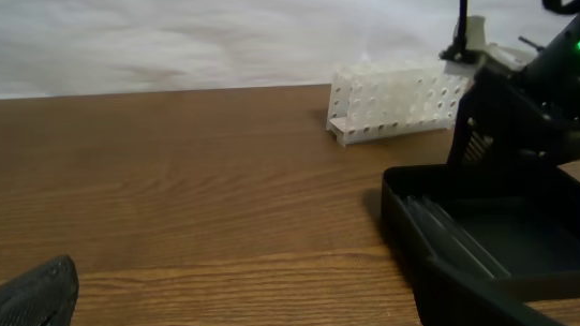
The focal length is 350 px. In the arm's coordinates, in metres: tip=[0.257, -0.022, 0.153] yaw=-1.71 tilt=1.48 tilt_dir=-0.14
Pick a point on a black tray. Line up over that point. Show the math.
Black tray: pixel (508, 251)
Spot straight below the gripper: below the image
Error right in the image ~ 0.231 m
Error up in the image ~ 0.158 m
Image right, in the arm's axes = (cos(yaw), sin(yaw)) = (cos(-1.71), sin(-1.71)) = (-0.139, -0.990)
Image up, in the arm's axes = (-sin(yaw), cos(yaw)) = (0.990, -0.139)
Move = error right * image right + error up * image up = 0.231 * (-0.139, -0.990) + 0.158 * (0.990, -0.139) = (0.124, -0.251) m
New position = tip + move = (0.257, -0.022) + (0.124, -0.251) = (0.381, -0.273) m
Distance to move = sqrt(0.124**2 + (-0.251)**2) = 0.280 m
Lined up to begin with (within 0.02 m)? 0.280 >= 0.02, so no
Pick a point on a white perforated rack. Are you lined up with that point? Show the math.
White perforated rack: pixel (396, 101)
Spot straight below the gripper: below the image
Error right in the image ~ 0.183 m
Error up in the image ~ 0.353 m
Image right, in the arm's axes = (cos(yaw), sin(yaw)) = (cos(-1.71), sin(-1.71)) = (-0.139, -0.990)
Image up, in the arm's axes = (-sin(yaw), cos(yaw)) = (0.990, -0.139)
Move = error right * image right + error up * image up = 0.183 * (-0.139, -0.990) + 0.353 * (0.990, -0.139) = (0.324, -0.230) m
New position = tip + move = (0.257, -0.022) + (0.324, -0.230) = (0.581, -0.252) m
Distance to move = sqrt(0.324**2 + (-0.230)**2) = 0.397 m
Lined up (within 0.02 m)? 0.397 >= 0.02, so no
